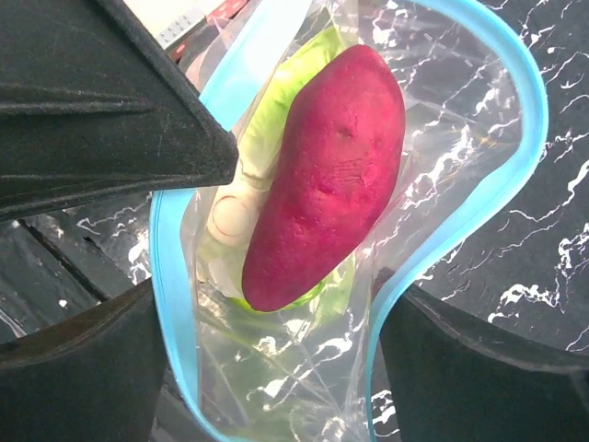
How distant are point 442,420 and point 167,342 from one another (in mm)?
79

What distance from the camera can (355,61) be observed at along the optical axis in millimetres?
152

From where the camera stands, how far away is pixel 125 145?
0.100 meters

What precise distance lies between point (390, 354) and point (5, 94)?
0.417 feet

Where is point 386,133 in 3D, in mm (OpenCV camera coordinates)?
(34, -32, 150)

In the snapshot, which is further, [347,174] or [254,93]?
[347,174]

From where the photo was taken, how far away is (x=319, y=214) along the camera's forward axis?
152 millimetres

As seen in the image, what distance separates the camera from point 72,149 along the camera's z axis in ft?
0.306

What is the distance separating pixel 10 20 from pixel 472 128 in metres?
0.387

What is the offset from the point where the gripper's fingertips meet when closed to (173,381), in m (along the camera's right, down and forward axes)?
(-0.104, 0.127, 0.212)

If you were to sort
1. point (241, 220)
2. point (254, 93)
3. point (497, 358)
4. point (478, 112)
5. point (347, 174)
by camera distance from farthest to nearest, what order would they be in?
point (478, 112), point (241, 220), point (347, 174), point (254, 93), point (497, 358)

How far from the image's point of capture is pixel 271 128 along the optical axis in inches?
7.18

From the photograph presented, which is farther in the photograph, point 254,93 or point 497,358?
point 254,93

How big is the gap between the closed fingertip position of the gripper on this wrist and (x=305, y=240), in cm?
1.8

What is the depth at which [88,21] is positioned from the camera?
0.271ft

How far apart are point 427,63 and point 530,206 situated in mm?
176

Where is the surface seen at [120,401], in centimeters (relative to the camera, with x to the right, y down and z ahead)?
(-4.3, 4.4, 9.5)

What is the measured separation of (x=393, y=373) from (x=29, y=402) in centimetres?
10.3

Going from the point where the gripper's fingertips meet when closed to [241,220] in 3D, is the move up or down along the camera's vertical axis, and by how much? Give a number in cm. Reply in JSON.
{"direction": "up", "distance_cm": 2.1}

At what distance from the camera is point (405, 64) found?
0.373 metres

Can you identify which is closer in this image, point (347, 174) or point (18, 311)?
point (347, 174)

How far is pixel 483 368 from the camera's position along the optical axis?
7.3 cm

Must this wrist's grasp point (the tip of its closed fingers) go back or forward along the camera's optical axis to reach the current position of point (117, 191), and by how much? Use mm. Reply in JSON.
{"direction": "back", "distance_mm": 48}

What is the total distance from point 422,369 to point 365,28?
339 mm

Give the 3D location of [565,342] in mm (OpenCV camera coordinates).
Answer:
(283, 127, 423)

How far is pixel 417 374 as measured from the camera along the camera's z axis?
10.7cm

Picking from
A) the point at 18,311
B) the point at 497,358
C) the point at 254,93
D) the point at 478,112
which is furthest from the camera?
the point at 478,112
